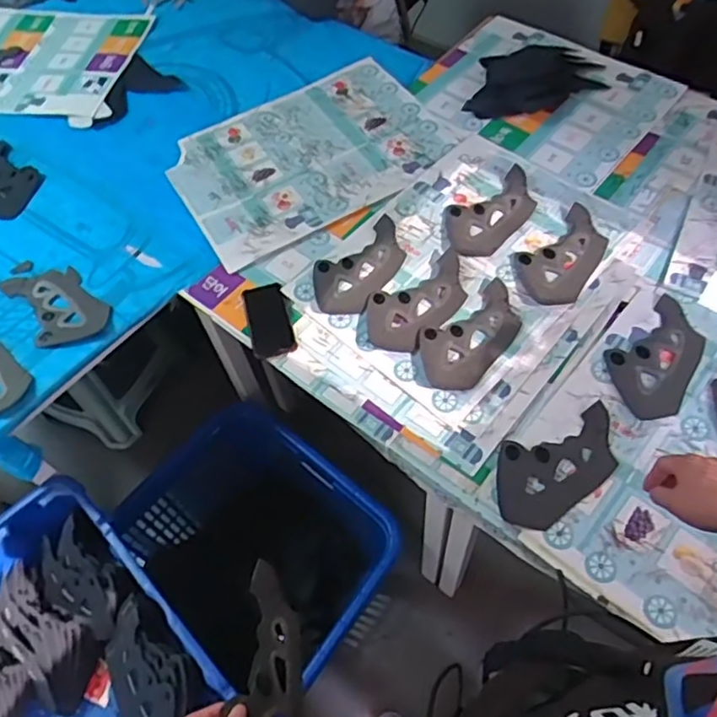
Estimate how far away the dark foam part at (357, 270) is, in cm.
113.9
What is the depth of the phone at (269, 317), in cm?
108.0
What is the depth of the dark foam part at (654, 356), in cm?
101.8
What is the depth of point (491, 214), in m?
1.194
